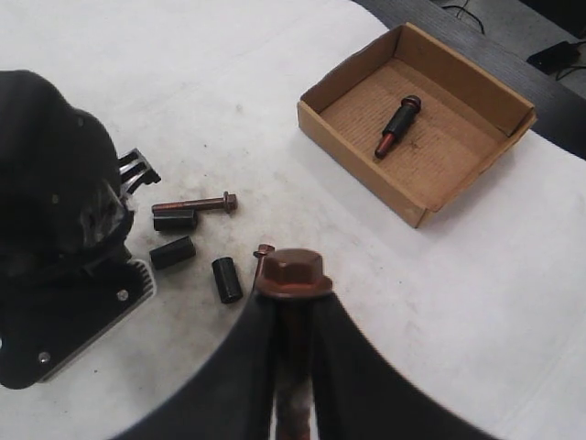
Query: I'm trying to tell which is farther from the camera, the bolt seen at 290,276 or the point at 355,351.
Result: the bolt seen at 290,276
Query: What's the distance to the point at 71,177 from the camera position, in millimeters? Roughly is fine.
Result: around 188 millimetres
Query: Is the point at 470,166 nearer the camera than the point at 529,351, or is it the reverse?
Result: the point at 529,351
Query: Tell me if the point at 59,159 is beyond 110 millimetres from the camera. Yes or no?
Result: yes
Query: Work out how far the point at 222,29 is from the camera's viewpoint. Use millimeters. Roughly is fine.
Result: around 506 millimetres
